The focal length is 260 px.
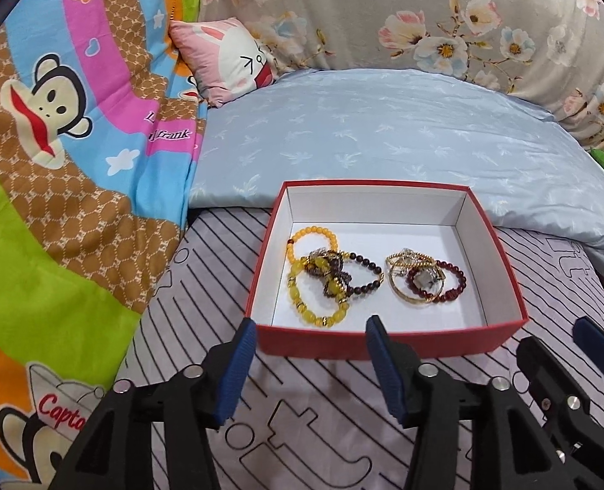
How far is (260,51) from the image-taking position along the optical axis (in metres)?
0.737

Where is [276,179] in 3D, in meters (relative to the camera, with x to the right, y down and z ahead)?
(-0.036, -0.091, 0.348)

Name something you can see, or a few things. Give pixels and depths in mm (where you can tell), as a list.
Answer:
- small pink rabbit cushion [225, 67]: 629 mm
- red box [435, 343]: 165 mm
- bright cartoon-monkey blanket [57, 171]
- dark red bead bracelet [426, 276]
- pale blue pillow [393, 141]: 405 mm

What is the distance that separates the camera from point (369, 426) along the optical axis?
16.4 centimetres

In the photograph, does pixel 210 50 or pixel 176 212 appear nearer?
pixel 176 212

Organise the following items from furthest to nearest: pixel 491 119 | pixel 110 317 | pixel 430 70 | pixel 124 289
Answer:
pixel 430 70 → pixel 491 119 → pixel 124 289 → pixel 110 317

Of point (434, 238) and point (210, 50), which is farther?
point (210, 50)

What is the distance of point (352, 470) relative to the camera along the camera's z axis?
5.50 inches

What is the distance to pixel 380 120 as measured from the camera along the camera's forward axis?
0.479 m

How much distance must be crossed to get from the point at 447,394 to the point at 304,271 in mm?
227

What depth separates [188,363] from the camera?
215mm

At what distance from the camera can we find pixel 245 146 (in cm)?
43.7

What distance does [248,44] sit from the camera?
2.237 feet

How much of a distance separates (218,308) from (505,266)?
11.42 inches

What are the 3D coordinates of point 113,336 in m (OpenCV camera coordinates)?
(-0.231, 0.108, 0.237)

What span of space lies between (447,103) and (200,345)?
841 mm

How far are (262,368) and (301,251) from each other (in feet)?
0.464

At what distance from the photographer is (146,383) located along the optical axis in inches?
7.83
